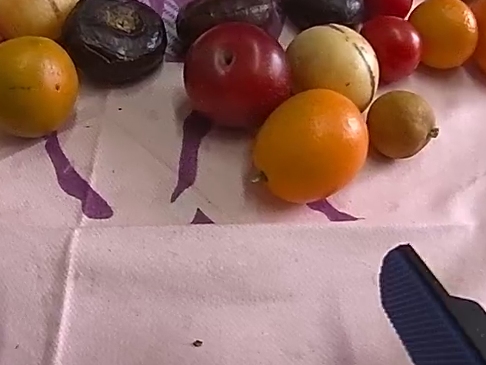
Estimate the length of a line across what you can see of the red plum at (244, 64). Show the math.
True size ~ 3.8 cm
Edges: (198, 111), (273, 37)
Size in the image = sqrt((273 - 198)**2 + (111 - 37)**2) = 105 px
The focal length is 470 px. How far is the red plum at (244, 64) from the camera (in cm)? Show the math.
Depth = focal length * true size / size in the image = 470 * 3.8 / 105 = 17.0 cm
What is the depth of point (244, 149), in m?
0.177
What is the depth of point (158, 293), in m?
0.138
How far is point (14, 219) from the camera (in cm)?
15.1
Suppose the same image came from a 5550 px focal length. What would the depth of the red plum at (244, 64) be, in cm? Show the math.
Depth = focal length * true size / size in the image = 5550 * 3.8 / 105 = 200.9 cm
